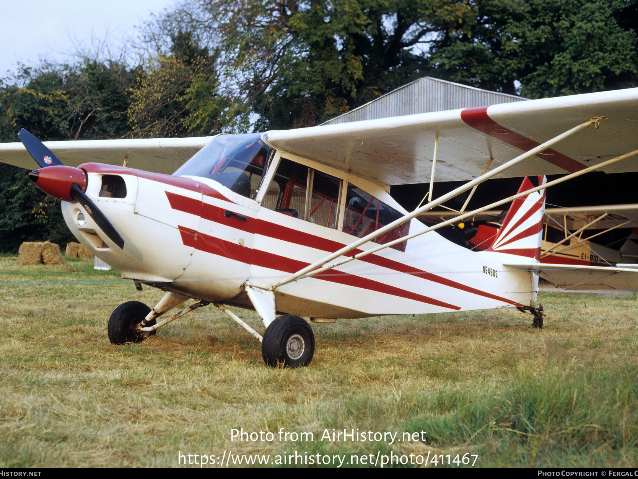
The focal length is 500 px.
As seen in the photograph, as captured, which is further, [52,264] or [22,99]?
[22,99]

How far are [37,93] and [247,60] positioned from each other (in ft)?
40.0

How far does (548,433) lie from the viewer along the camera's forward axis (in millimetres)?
2277

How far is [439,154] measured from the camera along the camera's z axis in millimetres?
5361

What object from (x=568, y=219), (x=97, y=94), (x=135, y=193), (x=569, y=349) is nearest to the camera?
(x=135, y=193)

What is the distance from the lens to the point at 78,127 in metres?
27.8

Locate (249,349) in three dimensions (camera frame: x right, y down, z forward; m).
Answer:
(-0.70, 1.11, 5.06)

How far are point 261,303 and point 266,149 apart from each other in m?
1.47

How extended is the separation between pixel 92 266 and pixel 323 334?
44.4 feet

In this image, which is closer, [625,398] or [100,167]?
[625,398]

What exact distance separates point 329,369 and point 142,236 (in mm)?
1841

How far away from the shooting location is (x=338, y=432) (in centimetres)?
249

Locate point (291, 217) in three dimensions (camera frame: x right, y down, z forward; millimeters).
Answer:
(-266, -213, 4908)

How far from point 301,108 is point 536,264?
1693cm

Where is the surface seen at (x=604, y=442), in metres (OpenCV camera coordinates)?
(1.25, 0.88, 2.17)

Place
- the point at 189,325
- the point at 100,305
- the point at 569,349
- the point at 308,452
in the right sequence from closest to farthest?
1. the point at 308,452
2. the point at 569,349
3. the point at 189,325
4. the point at 100,305

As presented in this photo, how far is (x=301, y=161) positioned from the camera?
5.06m

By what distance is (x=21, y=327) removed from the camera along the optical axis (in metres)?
5.71

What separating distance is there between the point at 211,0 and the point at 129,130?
853 cm

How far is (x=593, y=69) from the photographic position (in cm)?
1780

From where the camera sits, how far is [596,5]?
19081 mm

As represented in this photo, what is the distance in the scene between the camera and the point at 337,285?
5341 millimetres

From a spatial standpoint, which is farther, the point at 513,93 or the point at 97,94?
the point at 97,94
